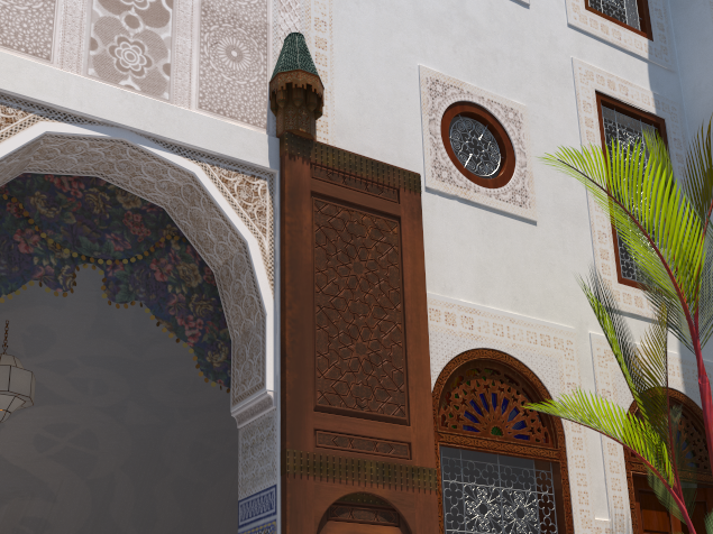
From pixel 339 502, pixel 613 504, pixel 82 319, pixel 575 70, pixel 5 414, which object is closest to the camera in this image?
pixel 339 502

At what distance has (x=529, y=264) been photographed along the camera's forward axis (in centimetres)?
400

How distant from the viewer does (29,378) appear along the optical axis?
408cm

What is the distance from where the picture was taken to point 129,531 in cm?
502

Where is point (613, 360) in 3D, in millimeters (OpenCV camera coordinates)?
(1060, 387, 4049)

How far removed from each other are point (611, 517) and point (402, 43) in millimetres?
2044

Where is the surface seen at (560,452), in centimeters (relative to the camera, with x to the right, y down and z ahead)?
(78, 71, 370)

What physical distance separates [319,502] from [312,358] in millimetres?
471

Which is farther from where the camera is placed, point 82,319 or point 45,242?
point 82,319

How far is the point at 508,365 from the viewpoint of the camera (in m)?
3.73

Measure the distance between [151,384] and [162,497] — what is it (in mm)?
639

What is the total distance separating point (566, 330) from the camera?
3.96 meters

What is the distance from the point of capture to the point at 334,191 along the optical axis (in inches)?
137

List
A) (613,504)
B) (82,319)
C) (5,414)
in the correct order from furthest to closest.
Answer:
(82,319) > (5,414) > (613,504)

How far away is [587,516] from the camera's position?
364cm

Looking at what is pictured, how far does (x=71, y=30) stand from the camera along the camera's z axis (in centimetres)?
323

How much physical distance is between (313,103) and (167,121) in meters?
0.54

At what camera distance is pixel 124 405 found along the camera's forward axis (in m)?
5.28

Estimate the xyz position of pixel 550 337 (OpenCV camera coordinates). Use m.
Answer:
(0.77, 0.28, 3.90)

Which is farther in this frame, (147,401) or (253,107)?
(147,401)

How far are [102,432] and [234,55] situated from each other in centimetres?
245

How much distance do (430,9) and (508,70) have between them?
43 cm

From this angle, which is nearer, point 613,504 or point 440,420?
point 440,420
